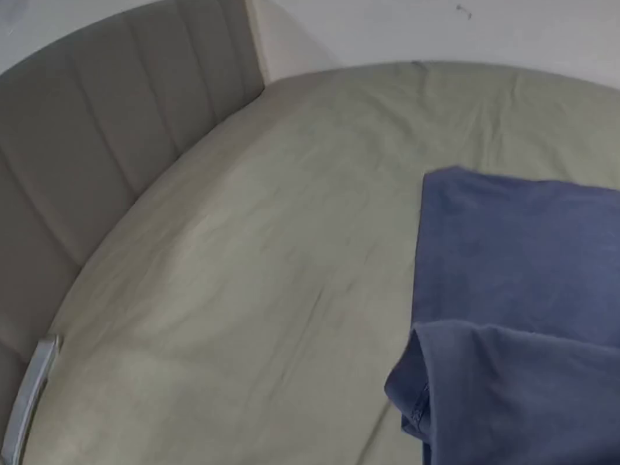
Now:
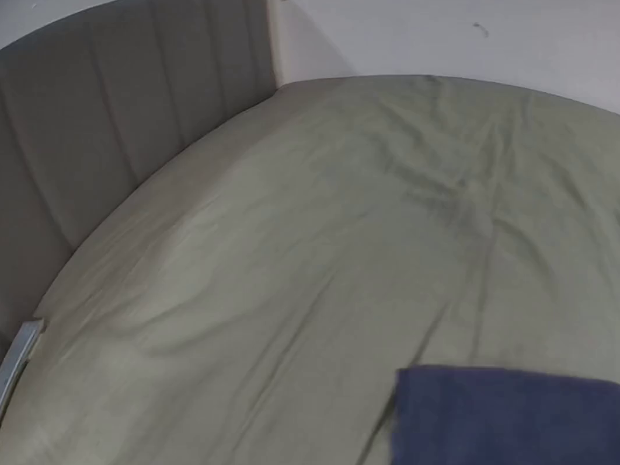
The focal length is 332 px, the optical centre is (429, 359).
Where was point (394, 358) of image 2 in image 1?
[397, 348]
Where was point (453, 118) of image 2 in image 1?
[442, 105]
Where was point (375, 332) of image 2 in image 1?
[375, 323]
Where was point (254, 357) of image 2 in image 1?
[266, 354]
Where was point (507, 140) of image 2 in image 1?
[495, 124]
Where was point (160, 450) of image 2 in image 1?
[185, 446]
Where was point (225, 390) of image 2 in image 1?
[241, 386]
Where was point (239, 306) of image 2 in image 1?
[248, 308]
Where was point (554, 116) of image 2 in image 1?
[543, 95]
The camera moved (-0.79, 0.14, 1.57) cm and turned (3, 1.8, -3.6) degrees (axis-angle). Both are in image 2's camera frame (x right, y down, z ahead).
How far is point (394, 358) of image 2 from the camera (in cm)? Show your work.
Match in image 1: (397, 348)
Lens distortion: small
Corrected for the turn = (397, 348) rotated by (-3, -1.8, 3.6) degrees = (387, 363)
Parallax in x = 387 − 394 = -7 px, too small to triangulate
Depth ≈ 19.3 cm
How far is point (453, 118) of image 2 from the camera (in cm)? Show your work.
Match in image 1: (442, 105)
Lens distortion: too large to triangulate
Depth ≈ 45.4 cm
